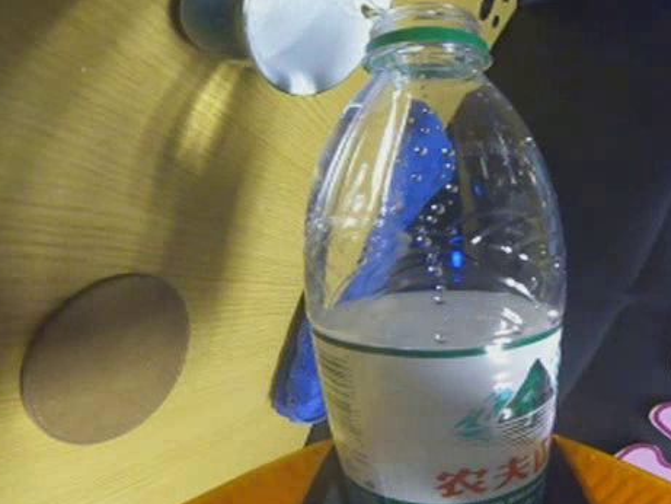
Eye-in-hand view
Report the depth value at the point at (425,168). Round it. 9 cm
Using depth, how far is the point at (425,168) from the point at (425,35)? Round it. 4 cm
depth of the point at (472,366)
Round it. 9 cm
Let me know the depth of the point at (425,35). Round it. 10 cm
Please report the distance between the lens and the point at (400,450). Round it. 9 cm
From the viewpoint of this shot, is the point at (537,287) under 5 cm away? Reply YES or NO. NO
